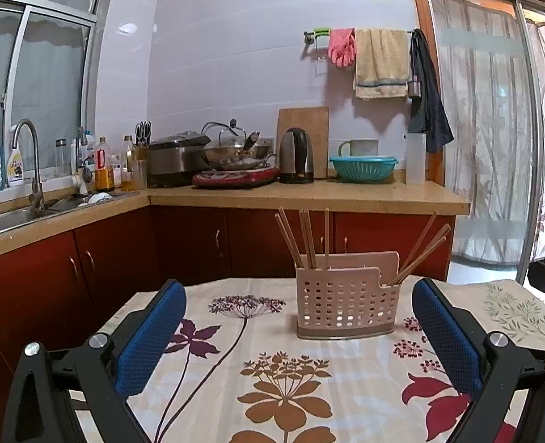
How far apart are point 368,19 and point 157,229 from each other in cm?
140.4

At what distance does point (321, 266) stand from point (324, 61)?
1.139 metres

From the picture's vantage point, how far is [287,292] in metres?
0.660

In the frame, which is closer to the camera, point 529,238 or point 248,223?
point 248,223

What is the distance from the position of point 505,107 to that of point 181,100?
77.44 inches

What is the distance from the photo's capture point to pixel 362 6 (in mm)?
1039

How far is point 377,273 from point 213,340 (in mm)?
316

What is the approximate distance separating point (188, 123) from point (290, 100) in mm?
638

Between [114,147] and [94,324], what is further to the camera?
[114,147]

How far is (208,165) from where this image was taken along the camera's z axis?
45.06 inches

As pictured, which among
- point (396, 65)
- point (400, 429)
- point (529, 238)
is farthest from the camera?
point (529, 238)

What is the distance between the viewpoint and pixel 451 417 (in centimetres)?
23.8

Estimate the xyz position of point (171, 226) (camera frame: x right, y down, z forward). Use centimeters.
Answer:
(-39.4, 2.2, 102.6)

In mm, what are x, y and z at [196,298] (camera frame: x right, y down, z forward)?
(-183, 186, 628)

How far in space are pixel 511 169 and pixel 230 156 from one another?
154.8cm

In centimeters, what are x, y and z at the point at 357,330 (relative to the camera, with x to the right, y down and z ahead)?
(14.8, 19.8, 45.3)

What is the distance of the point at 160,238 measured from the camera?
3.489 ft

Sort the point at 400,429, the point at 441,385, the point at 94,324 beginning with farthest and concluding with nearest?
the point at 94,324
the point at 441,385
the point at 400,429

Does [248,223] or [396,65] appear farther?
[396,65]

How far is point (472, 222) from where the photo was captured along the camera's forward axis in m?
1.298

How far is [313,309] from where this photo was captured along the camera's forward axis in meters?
0.452

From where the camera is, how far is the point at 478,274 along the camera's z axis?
133.2cm

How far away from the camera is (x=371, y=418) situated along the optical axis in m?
0.277
